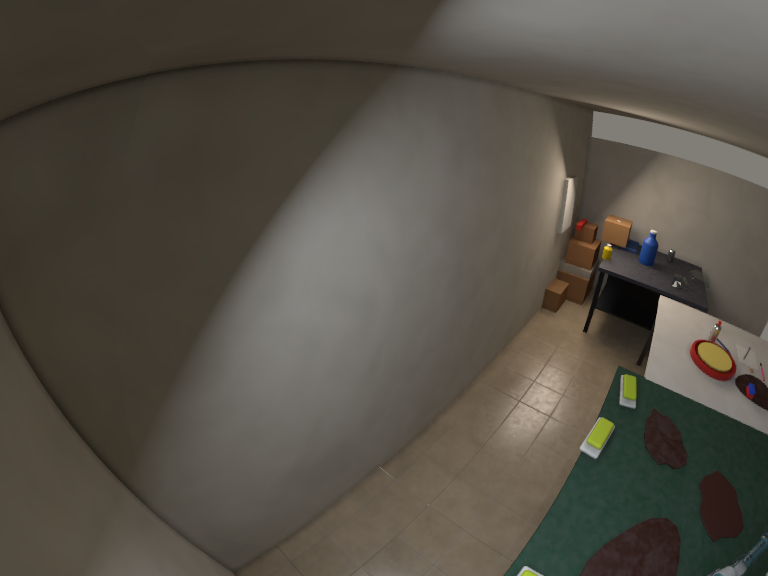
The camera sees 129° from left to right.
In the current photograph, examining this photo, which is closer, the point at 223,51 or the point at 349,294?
the point at 223,51

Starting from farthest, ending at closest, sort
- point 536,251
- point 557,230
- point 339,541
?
point 557,230 → point 536,251 → point 339,541

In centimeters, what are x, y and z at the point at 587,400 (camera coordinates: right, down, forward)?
(177.3, 98.0, 250.4)

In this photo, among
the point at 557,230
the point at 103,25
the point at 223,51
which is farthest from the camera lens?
the point at 557,230

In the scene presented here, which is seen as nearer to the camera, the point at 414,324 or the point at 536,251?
the point at 414,324

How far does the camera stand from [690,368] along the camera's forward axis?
1643mm

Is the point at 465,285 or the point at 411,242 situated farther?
the point at 465,285

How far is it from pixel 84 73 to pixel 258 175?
0.602 m

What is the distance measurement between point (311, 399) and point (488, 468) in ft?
4.759

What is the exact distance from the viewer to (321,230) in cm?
119.5

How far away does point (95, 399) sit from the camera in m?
0.739

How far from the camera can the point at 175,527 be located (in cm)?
105.8

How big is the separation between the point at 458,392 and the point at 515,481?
0.913m

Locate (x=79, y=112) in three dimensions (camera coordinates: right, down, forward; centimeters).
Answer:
(-73.1, -42.2, 50.9)

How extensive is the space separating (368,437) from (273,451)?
27.33 inches

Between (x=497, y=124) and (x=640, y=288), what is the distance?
3141 mm

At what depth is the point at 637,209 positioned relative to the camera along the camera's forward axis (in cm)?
332.8

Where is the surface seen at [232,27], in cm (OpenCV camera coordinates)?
(-27.3, -47.0, 44.8)

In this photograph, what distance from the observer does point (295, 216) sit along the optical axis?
109.7 centimetres

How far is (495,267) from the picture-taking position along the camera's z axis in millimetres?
2391

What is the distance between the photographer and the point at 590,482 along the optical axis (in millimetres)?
1169

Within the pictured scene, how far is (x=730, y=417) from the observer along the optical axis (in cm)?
121.3

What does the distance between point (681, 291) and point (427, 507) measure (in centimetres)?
303.4
